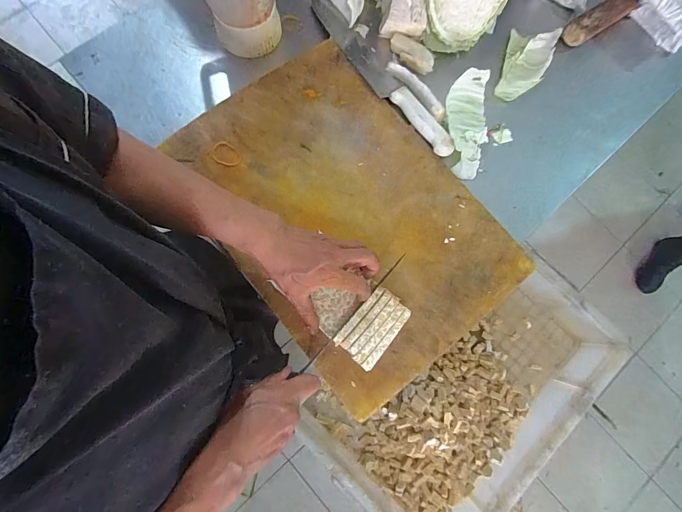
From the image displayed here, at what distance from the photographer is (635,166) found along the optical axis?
4.739ft

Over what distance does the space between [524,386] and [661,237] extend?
1057 mm

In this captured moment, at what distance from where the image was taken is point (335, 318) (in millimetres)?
454

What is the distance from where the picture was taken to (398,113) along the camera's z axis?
1.822ft

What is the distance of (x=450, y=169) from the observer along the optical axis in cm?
54.5

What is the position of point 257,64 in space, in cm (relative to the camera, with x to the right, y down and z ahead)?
(-13.4, -30.5, 57.0)

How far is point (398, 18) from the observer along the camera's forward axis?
1.866ft

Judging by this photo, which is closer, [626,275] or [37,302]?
[37,302]

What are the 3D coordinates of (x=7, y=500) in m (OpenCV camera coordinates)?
(-0.134, 0.098, 0.143)

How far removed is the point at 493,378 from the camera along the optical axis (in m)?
0.84

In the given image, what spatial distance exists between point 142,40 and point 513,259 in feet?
2.18

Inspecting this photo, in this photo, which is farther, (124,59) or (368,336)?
(124,59)

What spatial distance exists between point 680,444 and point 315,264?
5.176ft

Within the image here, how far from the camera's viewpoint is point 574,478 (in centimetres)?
123.2

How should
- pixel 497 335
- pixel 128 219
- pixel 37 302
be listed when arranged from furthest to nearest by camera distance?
pixel 497 335 > pixel 128 219 > pixel 37 302

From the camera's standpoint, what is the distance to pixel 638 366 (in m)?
1.33

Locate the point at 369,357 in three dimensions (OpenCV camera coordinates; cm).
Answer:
(3.5, 12.6, 44.2)

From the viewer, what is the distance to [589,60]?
0.61m

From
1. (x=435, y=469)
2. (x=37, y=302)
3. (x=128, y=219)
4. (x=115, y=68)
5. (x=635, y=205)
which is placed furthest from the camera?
(x=635, y=205)

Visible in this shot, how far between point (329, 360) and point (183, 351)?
9.53 inches

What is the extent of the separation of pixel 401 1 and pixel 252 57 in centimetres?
25.3

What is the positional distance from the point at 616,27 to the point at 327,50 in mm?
518

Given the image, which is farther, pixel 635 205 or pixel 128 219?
pixel 635 205
